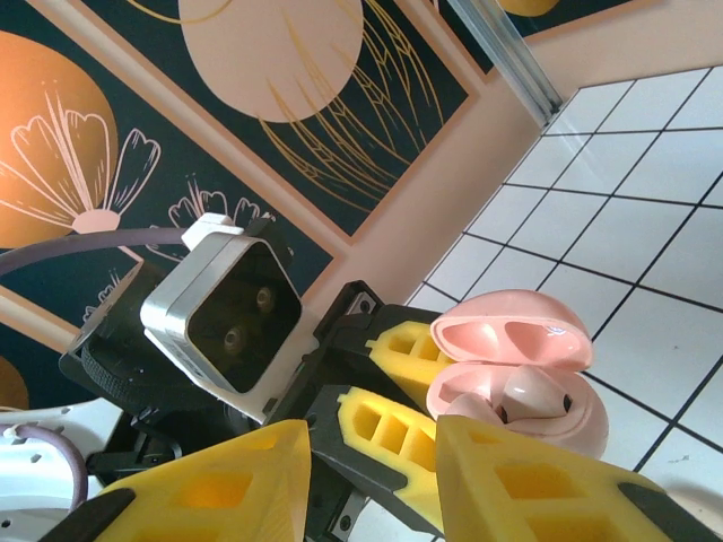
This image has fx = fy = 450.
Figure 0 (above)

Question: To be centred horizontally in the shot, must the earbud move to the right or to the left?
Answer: Left.

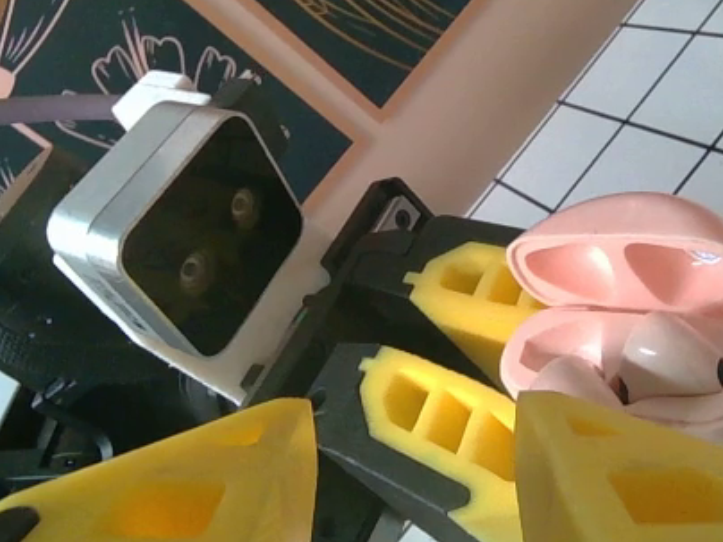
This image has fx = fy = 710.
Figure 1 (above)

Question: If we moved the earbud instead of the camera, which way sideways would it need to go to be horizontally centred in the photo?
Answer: Left.

